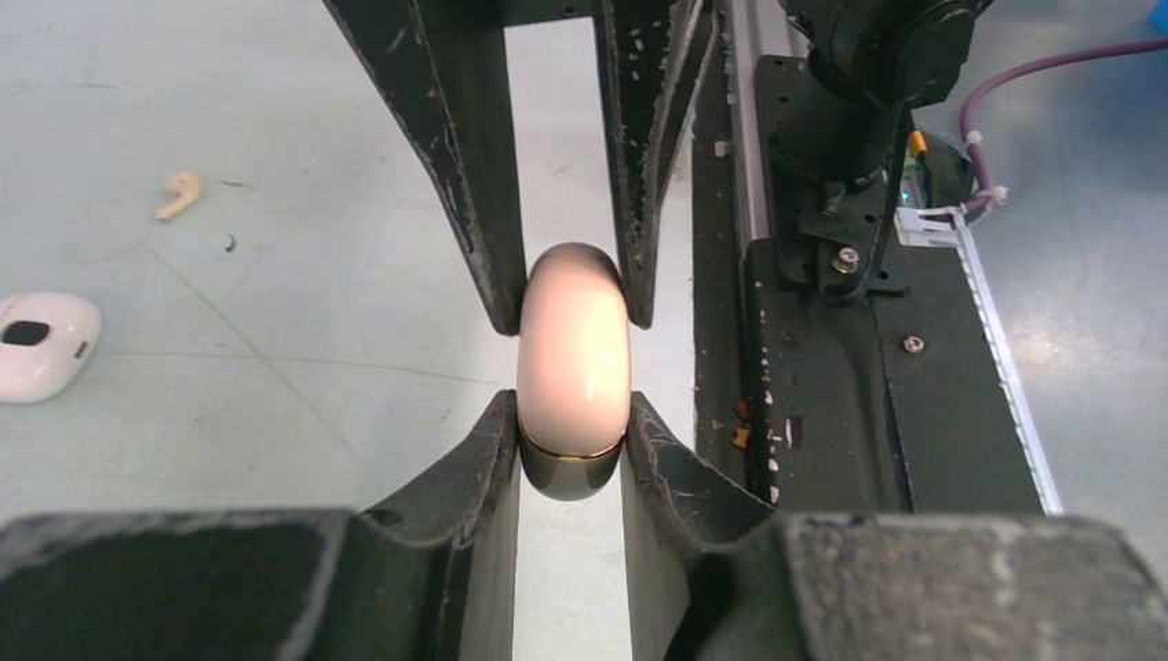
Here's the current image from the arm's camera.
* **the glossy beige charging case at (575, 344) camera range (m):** 0.11
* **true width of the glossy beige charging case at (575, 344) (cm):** 2
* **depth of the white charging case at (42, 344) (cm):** 26
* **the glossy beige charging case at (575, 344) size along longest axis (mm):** 55
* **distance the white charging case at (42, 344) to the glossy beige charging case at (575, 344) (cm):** 28
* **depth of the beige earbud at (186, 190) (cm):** 33
